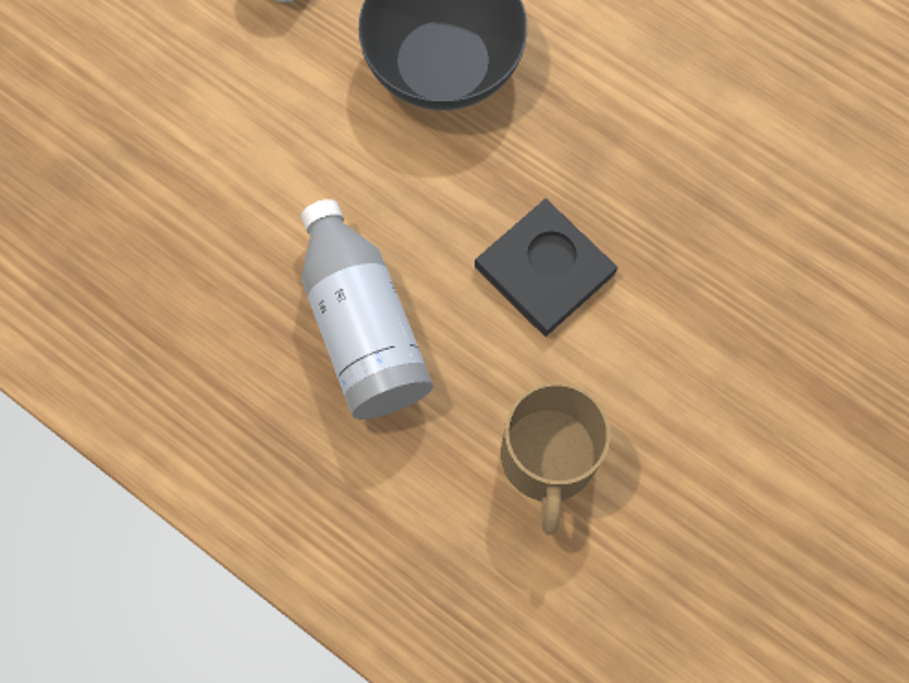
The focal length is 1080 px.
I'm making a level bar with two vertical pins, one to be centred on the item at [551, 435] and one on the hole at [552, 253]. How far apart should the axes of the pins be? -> 15.4 cm.
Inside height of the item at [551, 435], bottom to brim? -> 6.5 cm.
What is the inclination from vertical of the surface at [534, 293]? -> 90 degrees.
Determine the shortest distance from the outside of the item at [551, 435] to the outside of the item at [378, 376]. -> 6.0 cm.
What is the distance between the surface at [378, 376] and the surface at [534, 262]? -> 16.8 cm.
